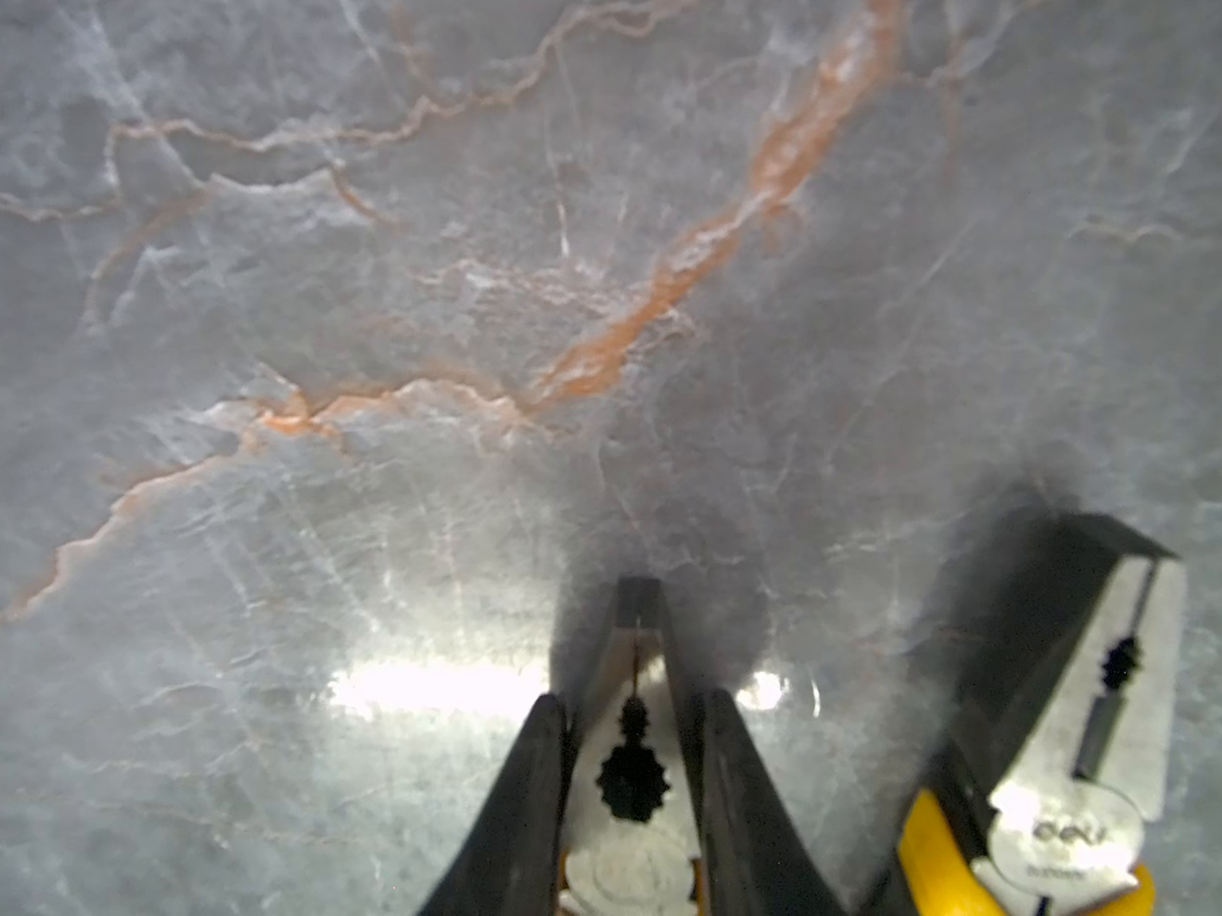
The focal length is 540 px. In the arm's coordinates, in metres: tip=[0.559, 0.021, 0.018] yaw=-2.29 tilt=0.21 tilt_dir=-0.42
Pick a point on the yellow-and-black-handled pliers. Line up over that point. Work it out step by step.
Yellow-and-black-handled pliers: at (629, 755)
Going straight down, the gripper lands at: (627, 730)
Gap right in the image ≈ 0.001 m
Gap up in the image ≈ 0.006 m (measured in the arm's xy plane; from this camera angle, the point appears below the landing spot)
Image right, in the arm's axes = (cos(yaw), sin(yaw)) = (cos(-2.29), sin(-2.29)) = (-0.659, -0.752)
Image up, in the arm's axes = (-sin(yaw), cos(yaw)) = (0.752, -0.659)
Move = gap right × image right + gap up × image up = 0.001 × (-0.659, -0.752) + 0.006 × (0.752, -0.659) = (0.004, -0.005) m
Goal = tip + move = (0.559, 0.021) + (0.004, -0.005) = (0.563, 0.016) m
Distance to move = √(0.004² + (-0.005)²) = 0.006 m
Lined up already (within 0.02 m)? 0.006 < 0.02, so yes
